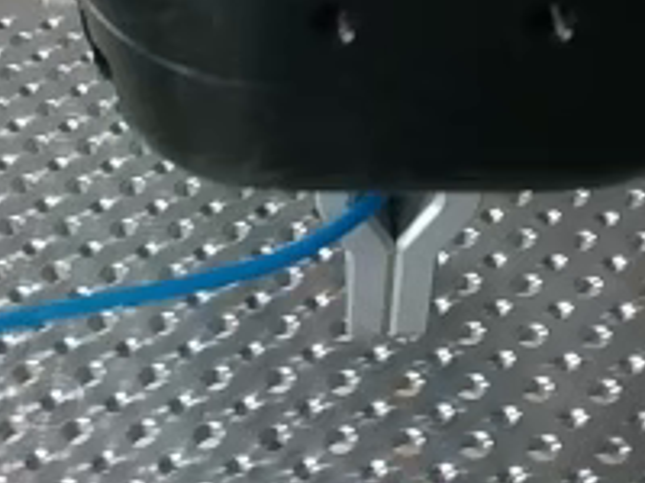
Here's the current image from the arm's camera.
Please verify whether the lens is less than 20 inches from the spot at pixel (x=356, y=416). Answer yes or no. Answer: yes
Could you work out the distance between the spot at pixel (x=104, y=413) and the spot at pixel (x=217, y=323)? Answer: 1.8 inches
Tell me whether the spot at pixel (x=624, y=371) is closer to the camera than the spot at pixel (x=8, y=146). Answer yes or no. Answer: yes
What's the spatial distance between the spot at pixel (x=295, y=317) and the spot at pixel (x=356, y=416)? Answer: 1.6 inches
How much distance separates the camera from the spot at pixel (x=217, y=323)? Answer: 12.7 inches
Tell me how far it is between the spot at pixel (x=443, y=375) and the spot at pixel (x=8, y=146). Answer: 7.4 inches
